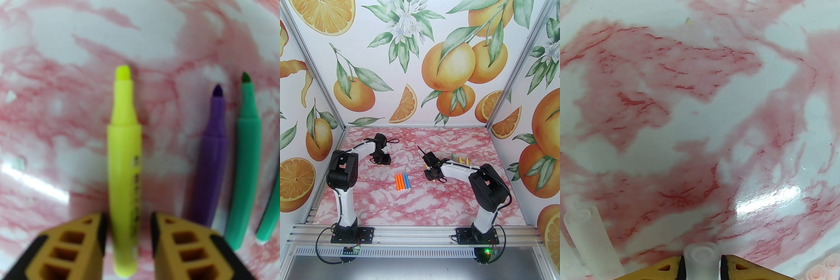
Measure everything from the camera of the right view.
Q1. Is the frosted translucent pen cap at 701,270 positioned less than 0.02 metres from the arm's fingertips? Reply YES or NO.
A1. YES

